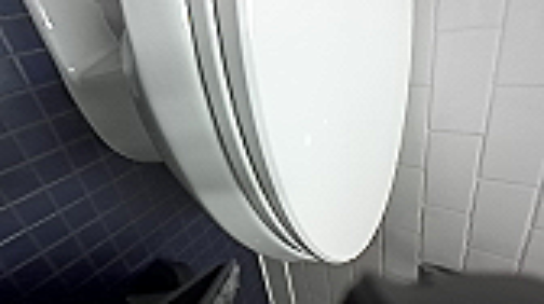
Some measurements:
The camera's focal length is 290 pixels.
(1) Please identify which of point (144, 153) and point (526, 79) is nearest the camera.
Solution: point (526, 79)
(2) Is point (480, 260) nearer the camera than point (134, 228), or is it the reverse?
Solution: point (480, 260)
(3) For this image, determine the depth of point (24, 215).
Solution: 47.9 cm
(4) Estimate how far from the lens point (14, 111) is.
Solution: 45.2 cm
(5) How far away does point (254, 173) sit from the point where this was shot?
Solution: 22.6 cm
